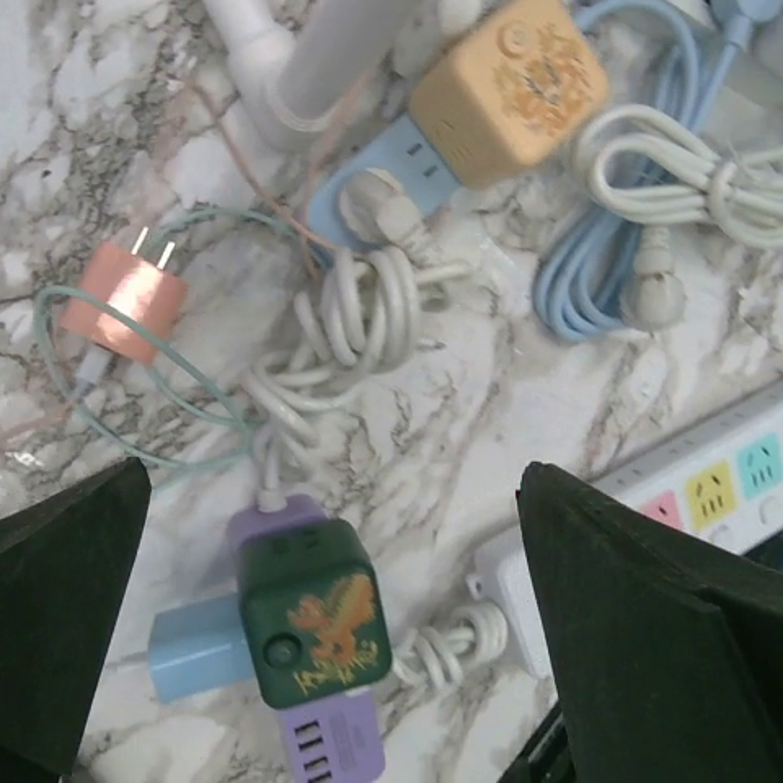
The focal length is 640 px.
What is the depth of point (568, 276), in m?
0.349
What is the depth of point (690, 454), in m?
0.375
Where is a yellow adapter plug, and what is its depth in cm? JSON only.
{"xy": [513, 90], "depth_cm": 25.3}
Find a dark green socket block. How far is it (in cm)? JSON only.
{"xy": [310, 596], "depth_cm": 25.4}
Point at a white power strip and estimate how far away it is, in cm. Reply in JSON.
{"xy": [729, 482], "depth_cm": 38.3}
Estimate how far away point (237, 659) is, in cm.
26.8
